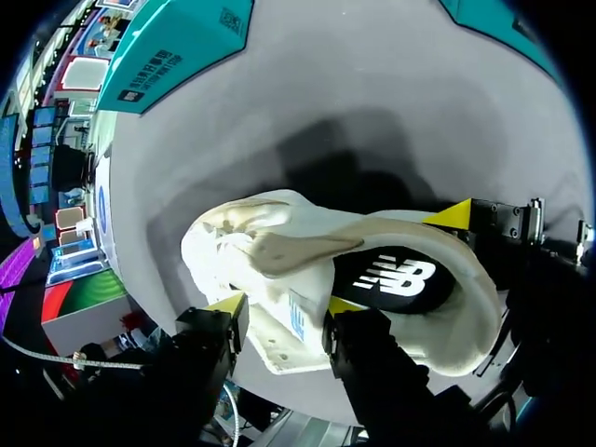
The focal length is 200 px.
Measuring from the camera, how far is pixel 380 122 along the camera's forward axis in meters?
0.14

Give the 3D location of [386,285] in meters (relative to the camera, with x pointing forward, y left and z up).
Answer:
(0.128, -0.070, -0.046)

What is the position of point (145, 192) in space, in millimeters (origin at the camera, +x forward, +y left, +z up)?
(347, 323, 68)

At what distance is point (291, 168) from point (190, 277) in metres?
0.26

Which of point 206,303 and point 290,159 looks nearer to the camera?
point 290,159

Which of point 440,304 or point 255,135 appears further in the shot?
point 255,135

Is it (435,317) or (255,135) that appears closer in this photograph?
(435,317)

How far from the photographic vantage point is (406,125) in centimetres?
13.5

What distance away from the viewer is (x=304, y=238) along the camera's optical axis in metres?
0.10

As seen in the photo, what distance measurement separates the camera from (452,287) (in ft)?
0.34

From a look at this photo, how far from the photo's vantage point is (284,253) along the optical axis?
3.65 inches

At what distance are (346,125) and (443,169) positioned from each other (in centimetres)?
9.6

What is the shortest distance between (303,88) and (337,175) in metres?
0.10

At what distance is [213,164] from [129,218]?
0.41 meters

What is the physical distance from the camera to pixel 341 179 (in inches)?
6.73

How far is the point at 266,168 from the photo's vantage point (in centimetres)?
20.3

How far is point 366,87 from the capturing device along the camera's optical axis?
143 mm
